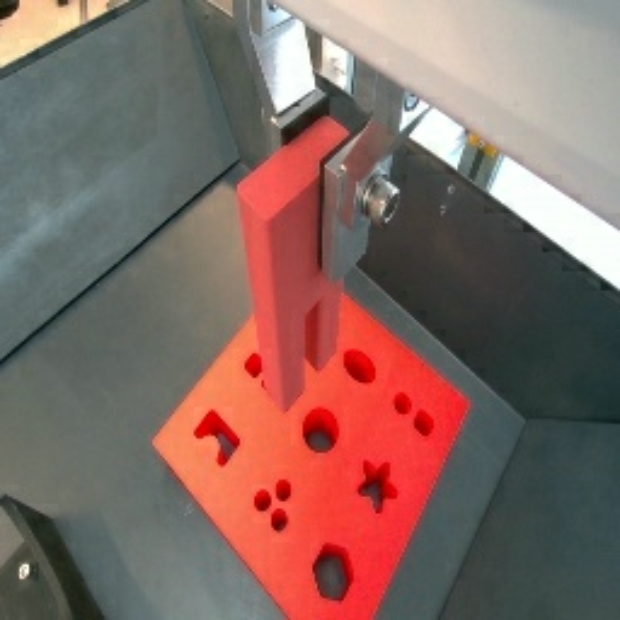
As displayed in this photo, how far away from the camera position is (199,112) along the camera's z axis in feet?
1.871

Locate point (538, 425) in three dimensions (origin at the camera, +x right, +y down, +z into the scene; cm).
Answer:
(26.5, 9.7, 42.0)

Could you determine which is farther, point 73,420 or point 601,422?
point 73,420

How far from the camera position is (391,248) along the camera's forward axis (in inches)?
18.85

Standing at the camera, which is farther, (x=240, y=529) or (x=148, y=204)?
(x=148, y=204)

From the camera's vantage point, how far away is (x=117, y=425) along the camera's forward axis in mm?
425

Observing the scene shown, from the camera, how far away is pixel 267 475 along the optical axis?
14.02 inches

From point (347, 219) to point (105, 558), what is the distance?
38.3cm

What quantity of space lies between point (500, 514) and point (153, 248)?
1.605 ft

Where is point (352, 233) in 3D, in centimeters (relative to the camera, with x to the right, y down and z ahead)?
(1.8, -2.0, 13.5)

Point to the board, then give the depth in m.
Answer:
[412,475], 0.359 m

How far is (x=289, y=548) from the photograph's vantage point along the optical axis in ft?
1.083

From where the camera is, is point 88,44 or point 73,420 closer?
point 73,420

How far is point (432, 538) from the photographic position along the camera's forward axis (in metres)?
0.381

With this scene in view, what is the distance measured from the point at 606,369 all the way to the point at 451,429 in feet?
0.494

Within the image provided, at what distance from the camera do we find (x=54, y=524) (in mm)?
380

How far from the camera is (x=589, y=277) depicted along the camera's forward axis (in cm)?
34.4

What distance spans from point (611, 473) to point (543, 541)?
77mm
